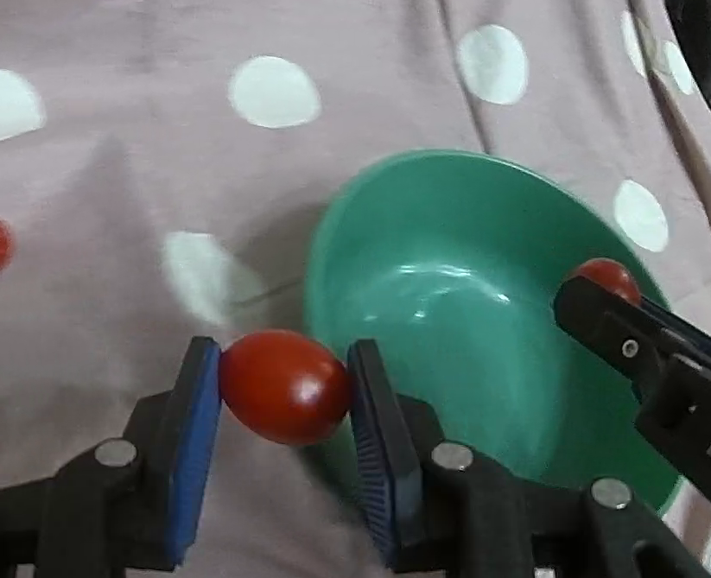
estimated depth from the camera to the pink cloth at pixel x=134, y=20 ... 294 mm
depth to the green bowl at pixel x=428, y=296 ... 304 mm
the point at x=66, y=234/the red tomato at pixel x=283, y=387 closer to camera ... the red tomato at pixel x=283, y=387
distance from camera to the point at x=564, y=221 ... 289 mm
